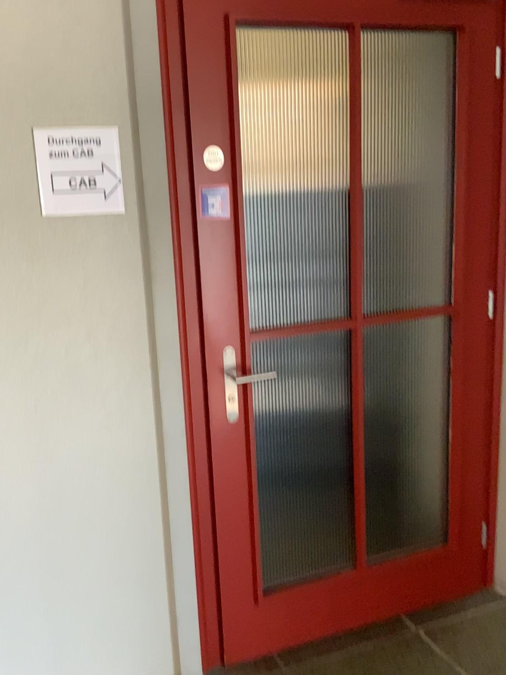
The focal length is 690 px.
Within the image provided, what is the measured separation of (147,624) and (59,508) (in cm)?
49

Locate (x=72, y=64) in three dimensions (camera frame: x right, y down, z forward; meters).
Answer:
(-0.45, -0.68, 1.71)

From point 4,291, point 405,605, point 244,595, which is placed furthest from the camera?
point 405,605

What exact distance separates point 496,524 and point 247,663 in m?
1.06

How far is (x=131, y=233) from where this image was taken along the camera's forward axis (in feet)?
6.00

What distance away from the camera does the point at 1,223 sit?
1.71m

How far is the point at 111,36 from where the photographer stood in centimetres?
174

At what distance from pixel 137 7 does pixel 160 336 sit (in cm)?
85

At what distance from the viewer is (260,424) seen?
2168mm

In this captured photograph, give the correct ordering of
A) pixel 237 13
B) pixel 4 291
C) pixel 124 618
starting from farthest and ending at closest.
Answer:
pixel 124 618
pixel 237 13
pixel 4 291

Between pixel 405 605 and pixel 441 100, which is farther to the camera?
pixel 405 605

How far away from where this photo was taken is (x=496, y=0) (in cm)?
218

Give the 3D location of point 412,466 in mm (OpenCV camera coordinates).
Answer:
(623, 504, 2711)

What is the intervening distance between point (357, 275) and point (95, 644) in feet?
4.55

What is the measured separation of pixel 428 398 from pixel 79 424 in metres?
1.44

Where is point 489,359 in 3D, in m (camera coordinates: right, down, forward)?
(0.84, 0.08, 2.47)

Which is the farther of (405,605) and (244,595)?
(405,605)

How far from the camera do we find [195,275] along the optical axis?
2022 millimetres

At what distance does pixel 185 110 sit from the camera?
190cm

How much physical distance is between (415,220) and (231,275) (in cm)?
89

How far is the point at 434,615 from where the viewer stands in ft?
8.18

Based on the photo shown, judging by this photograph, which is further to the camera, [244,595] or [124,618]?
[244,595]

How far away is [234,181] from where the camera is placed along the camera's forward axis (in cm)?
197
